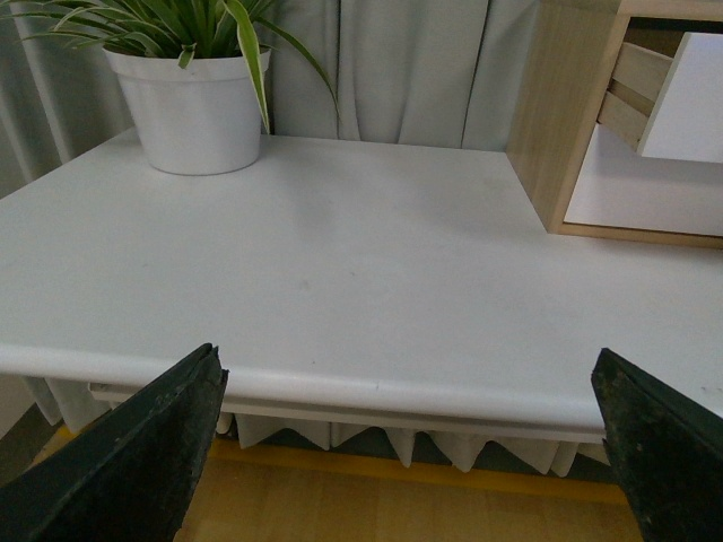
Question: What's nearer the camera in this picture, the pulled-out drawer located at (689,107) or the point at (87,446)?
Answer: the point at (87,446)

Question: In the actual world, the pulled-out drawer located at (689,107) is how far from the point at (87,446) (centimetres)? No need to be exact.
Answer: 38 cm

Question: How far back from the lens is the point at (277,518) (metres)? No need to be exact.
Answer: 0.92 m

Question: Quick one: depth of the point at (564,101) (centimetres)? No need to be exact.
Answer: 45 cm

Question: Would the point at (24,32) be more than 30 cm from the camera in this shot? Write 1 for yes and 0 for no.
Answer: 1

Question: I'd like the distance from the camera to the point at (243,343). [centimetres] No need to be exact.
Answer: 31 cm

